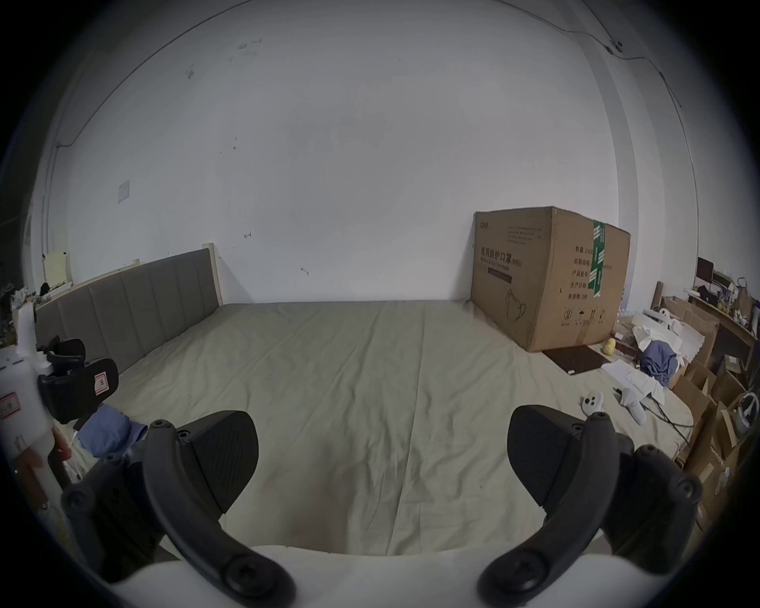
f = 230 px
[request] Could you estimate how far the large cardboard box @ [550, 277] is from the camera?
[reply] 57.4 cm
